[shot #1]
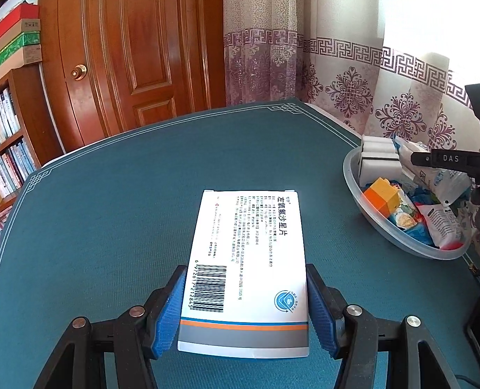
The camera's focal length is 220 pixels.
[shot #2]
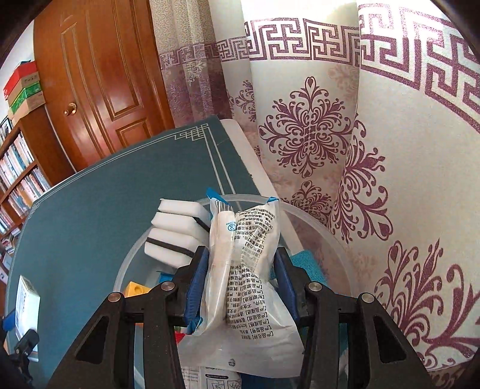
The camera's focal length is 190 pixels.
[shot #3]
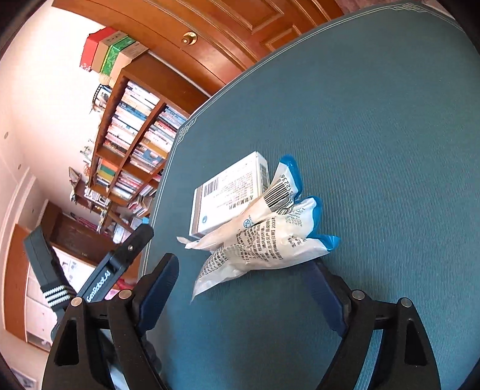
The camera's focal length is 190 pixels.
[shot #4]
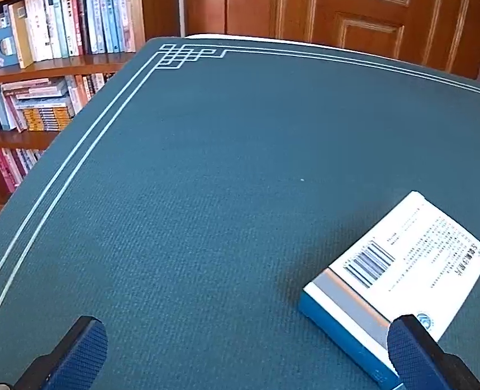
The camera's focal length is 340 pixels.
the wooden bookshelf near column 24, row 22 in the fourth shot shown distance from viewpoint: 30.3 inches
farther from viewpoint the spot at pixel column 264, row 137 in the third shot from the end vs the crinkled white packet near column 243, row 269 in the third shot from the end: the spot at pixel column 264, row 137 in the third shot from the end
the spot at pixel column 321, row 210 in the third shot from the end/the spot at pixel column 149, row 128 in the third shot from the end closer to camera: the spot at pixel column 321, row 210 in the third shot from the end
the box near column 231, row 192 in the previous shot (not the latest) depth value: 6.6 inches
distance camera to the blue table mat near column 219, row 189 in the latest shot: 8.8 inches
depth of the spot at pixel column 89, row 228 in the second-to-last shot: 109.5 inches
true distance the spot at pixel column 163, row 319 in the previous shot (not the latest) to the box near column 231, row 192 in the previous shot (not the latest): 7.9 inches
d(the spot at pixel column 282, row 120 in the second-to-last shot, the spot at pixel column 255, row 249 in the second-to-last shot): 6.0 inches
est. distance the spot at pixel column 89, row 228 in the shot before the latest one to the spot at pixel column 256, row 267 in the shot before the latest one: 159.2 inches
